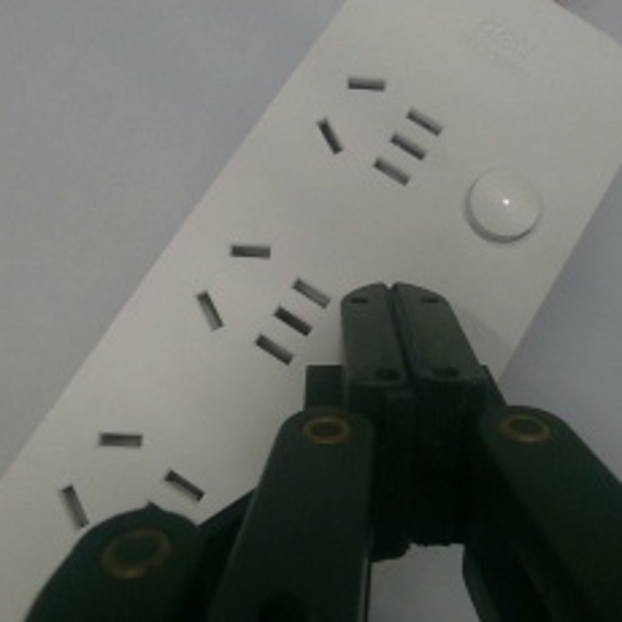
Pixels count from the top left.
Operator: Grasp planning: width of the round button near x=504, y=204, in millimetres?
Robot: 14
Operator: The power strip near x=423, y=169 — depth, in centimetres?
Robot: 11.7
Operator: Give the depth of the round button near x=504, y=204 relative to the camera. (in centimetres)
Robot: 11.5
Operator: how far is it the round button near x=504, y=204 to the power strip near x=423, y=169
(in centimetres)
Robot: 1.7
